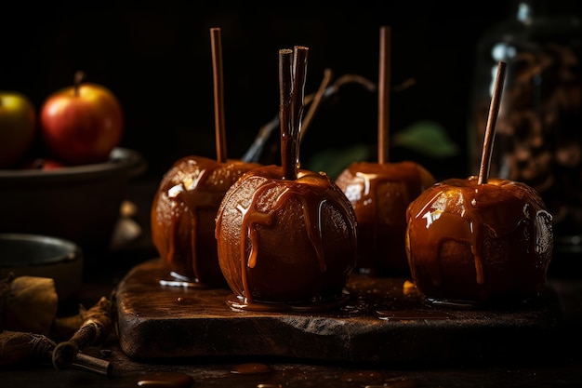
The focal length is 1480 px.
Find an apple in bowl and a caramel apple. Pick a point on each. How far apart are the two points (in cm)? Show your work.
Apple in bowl: at (81, 123), depth ≈ 114.3 cm
Caramel apple: at (286, 223), depth ≈ 86.5 cm
Offset across the image ≈ 17.6 cm
Depth offset = 114.3 - 86.5 = 27.8 cm
Total distance = sqrt(offset across the image^2 + depth offset^2) = sqrt(17.6^2 + 27.8^2) = 32.9 cm
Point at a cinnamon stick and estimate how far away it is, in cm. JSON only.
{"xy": [384, 96], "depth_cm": 100.2}
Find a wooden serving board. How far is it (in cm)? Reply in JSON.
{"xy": [330, 329], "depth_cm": 85.0}
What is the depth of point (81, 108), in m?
1.149
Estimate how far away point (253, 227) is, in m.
0.868
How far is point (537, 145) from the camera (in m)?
1.167
